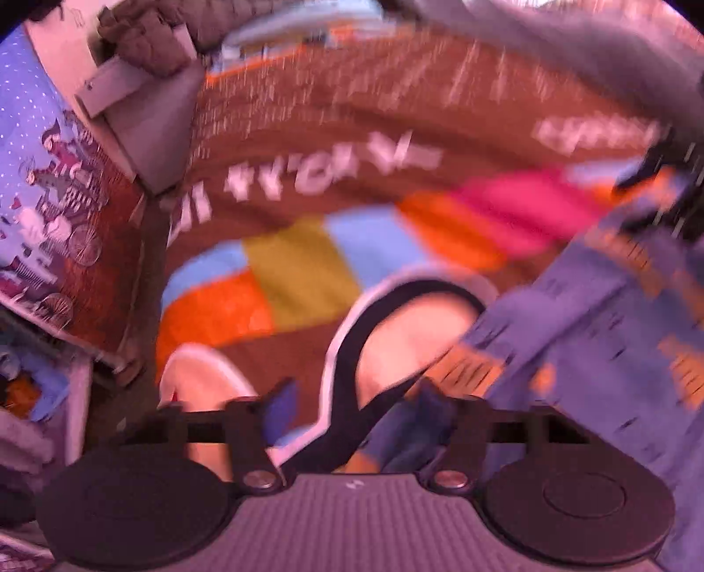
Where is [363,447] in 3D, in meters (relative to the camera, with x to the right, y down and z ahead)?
(0.004, 0.070, 0.151)

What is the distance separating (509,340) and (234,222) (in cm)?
23.1

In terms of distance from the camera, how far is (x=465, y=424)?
0.267ft

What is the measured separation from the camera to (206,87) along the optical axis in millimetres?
664

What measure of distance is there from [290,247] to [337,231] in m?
0.040

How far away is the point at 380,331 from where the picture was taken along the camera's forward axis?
19.7cm

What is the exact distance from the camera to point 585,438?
6.5cm

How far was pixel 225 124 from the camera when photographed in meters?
0.408

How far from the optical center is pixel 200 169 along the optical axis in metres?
0.329

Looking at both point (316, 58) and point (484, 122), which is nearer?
point (484, 122)

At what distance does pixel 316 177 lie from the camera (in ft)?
0.975

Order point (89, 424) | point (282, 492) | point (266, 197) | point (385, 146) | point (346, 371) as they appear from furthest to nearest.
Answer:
point (89, 424)
point (385, 146)
point (266, 197)
point (346, 371)
point (282, 492)

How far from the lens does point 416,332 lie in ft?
0.637

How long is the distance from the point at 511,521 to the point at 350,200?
0.268 meters

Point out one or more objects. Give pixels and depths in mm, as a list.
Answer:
- pants [593, 334]: 169 mm

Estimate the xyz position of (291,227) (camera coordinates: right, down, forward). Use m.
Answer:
(-0.052, -0.063, 0.256)

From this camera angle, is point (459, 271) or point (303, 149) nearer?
point (459, 271)

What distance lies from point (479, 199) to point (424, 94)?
290 mm
